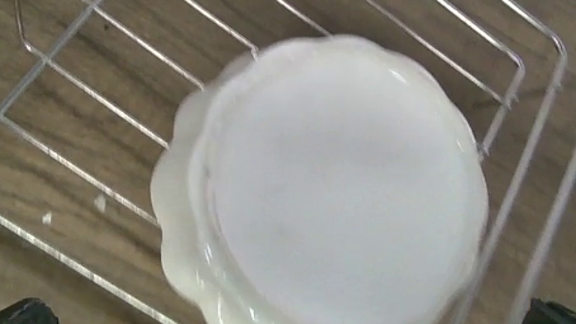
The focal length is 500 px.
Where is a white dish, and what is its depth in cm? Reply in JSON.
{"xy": [319, 191], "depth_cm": 18.0}
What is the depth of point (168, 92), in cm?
24.3
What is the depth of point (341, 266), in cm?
17.5
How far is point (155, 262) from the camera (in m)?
0.225
